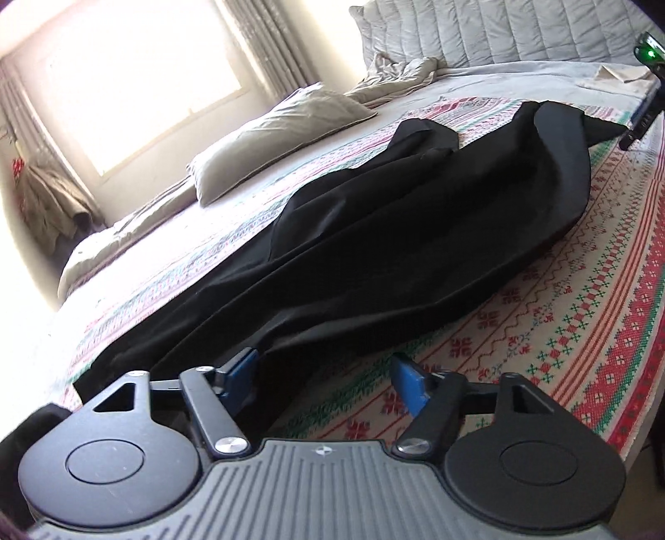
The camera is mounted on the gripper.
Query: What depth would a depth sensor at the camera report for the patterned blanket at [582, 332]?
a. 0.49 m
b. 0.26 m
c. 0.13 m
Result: c. 0.13 m
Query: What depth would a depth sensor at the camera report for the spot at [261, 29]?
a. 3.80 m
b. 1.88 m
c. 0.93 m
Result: b. 1.88 m
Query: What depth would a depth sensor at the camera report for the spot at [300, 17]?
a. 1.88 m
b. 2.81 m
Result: a. 1.88 m
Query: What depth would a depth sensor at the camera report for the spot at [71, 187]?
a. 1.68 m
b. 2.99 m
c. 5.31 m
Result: a. 1.68 m
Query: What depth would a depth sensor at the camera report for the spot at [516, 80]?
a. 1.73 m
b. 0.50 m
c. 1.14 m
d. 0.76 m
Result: d. 0.76 m
